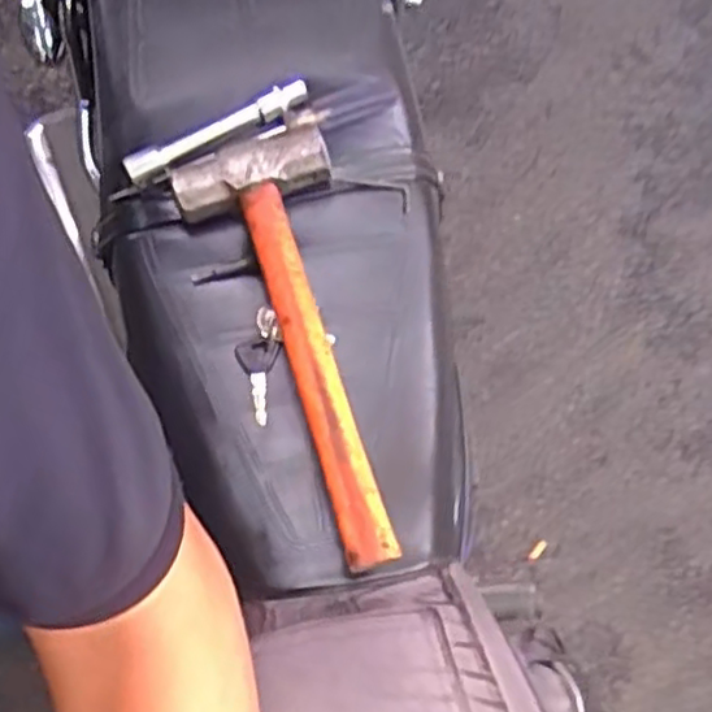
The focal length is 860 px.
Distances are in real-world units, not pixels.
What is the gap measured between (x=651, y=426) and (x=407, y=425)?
34.11 inches

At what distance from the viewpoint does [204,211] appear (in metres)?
0.635

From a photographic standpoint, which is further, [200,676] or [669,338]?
[669,338]

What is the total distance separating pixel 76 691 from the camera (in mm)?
312

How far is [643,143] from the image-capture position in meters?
1.473

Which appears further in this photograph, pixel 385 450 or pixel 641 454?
pixel 641 454

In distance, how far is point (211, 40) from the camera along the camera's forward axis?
0.731 m

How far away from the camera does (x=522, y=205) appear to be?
1.479 m

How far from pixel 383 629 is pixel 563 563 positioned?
85.1 cm

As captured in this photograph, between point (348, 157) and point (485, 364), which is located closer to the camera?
point (348, 157)

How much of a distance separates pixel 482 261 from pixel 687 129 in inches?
16.75

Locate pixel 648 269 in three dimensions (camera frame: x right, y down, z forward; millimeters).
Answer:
(477, -142, 1425)

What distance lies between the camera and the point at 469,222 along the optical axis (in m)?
1.463

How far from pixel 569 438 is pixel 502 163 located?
480 millimetres

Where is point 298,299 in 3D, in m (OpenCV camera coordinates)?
(-0.040, -0.039, 0.598)

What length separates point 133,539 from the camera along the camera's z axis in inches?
10.93

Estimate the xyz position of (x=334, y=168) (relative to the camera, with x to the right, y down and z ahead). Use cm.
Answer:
(-1.7, -14.5, 66.3)

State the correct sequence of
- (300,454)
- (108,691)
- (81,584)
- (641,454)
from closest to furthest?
(81,584) < (108,691) < (300,454) < (641,454)

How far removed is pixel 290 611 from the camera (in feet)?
1.873

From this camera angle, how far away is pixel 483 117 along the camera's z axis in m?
1.477

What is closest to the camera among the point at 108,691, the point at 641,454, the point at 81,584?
the point at 81,584

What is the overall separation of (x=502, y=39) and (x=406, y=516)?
109.0 centimetres

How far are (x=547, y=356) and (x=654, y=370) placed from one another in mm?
183
